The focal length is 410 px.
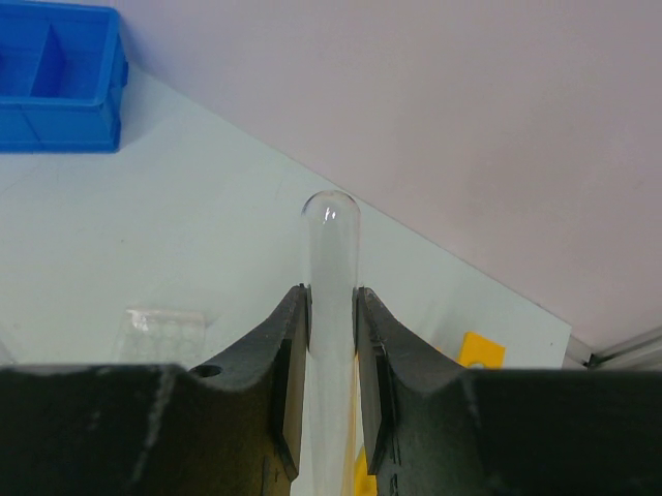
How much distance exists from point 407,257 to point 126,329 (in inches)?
13.15

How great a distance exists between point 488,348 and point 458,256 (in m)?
0.185

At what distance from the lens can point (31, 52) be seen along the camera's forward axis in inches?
22.31

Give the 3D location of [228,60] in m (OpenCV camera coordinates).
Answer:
(-0.134, -0.238, 0.502)

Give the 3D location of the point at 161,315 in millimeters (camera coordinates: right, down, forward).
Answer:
(-185, 69, 428)

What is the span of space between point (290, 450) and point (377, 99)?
15.94 inches

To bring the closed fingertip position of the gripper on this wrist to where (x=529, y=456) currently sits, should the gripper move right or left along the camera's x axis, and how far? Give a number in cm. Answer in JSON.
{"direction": "right", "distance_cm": 1.6}

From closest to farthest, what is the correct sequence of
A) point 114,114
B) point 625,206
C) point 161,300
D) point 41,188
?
point 625,206
point 161,300
point 41,188
point 114,114

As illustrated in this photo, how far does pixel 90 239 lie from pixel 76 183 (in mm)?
88

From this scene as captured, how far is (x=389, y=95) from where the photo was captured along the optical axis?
417mm

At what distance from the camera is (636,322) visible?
0.458m

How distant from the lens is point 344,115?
0.468m

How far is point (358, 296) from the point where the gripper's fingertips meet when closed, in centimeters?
1.9

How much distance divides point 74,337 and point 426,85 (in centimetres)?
42.7

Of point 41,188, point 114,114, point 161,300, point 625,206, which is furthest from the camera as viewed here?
point 114,114

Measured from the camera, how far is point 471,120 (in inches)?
15.28

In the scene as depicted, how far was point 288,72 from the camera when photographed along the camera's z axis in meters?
0.466

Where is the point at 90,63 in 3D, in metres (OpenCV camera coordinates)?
(-0.357, -0.273, 0.582)

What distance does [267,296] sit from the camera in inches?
18.15

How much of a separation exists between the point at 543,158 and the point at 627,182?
7.1 cm

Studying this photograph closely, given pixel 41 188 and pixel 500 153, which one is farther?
pixel 41 188

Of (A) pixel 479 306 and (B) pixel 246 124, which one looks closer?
(A) pixel 479 306

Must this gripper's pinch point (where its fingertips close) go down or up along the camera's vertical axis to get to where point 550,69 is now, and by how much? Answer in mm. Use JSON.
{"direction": "up", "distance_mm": 162}

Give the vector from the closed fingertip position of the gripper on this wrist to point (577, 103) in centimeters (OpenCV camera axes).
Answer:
(20.0, -13.7, 17.9)

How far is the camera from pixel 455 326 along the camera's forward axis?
48.4cm

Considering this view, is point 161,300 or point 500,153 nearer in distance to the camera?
point 500,153

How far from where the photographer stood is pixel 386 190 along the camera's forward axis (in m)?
0.521
